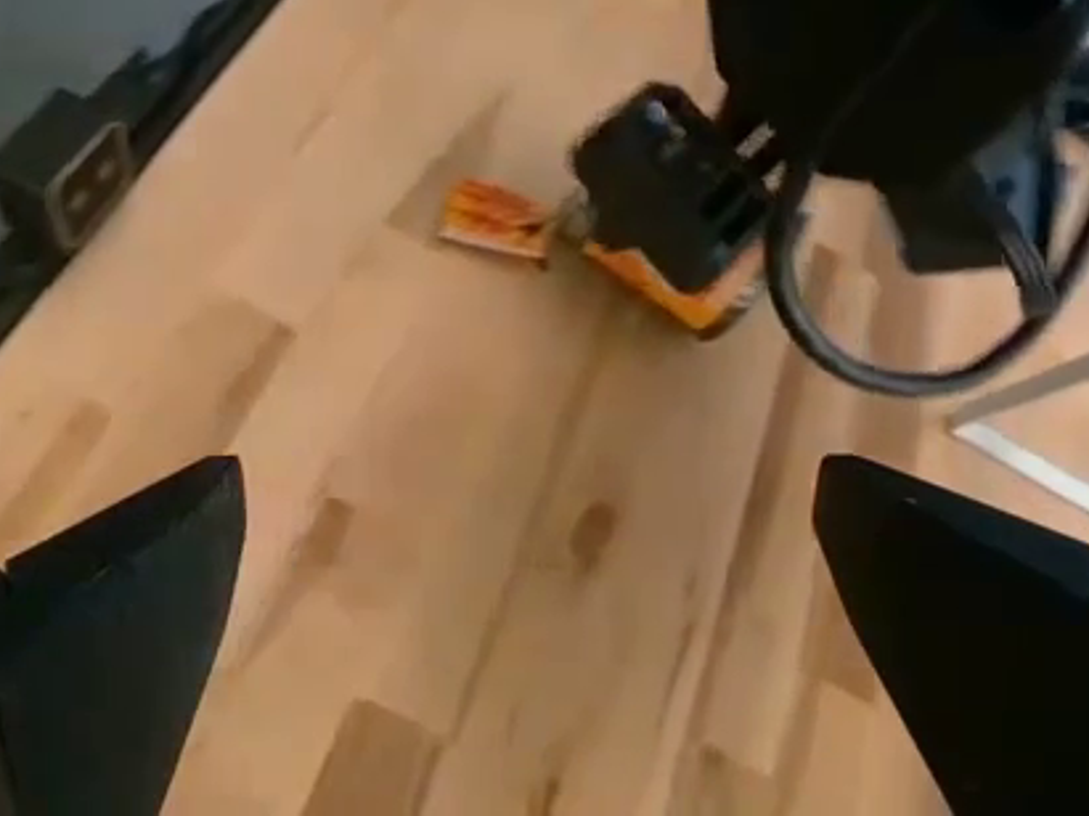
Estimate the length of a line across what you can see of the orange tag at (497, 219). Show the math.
True size: about 5.3 cm
Edges: (446, 207), (549, 232)
Size in pixels = sqrt((549 - 446)^2 + (232 - 207)^2) = 106 px
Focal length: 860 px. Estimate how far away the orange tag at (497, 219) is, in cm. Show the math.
Distance from the camera = focal length * true size / size in pixels = 860 * 5.3 / 106 = 43.0 cm
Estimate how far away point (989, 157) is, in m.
0.236
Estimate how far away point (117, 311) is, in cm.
35.1
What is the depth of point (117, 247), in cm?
36.2
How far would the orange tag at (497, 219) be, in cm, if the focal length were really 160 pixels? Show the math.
Distance from the camera = focal length * true size / size in pixels = 160 * 5.3 / 106 = 8.0 cm
